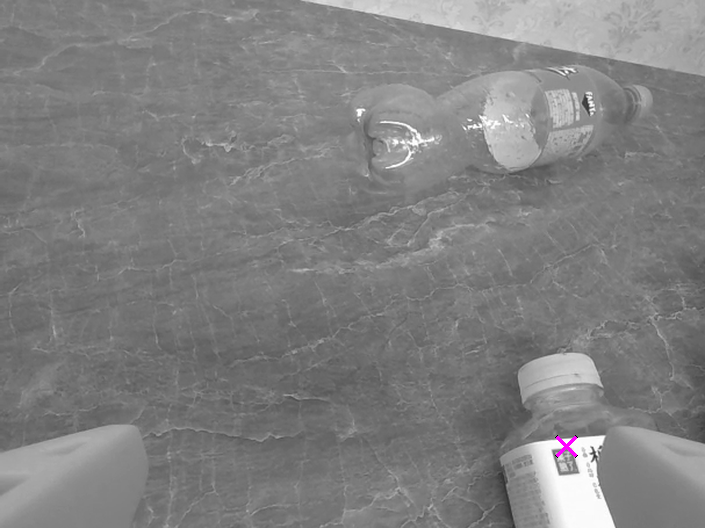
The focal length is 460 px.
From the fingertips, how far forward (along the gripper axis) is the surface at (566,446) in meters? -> 0.081m
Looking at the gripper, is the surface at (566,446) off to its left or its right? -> right
